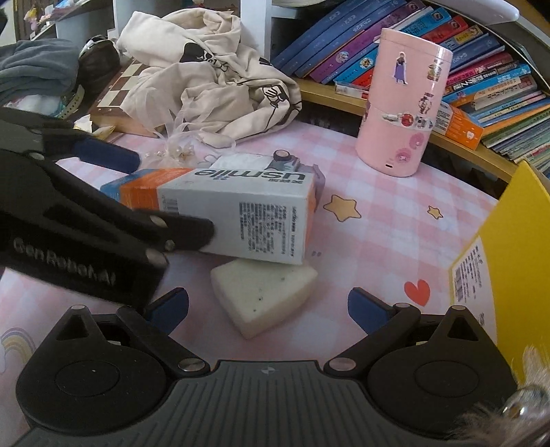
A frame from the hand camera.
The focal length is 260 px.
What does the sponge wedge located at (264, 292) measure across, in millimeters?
roughly 56 mm

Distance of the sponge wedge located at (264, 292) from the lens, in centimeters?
roughly 13.8 cm

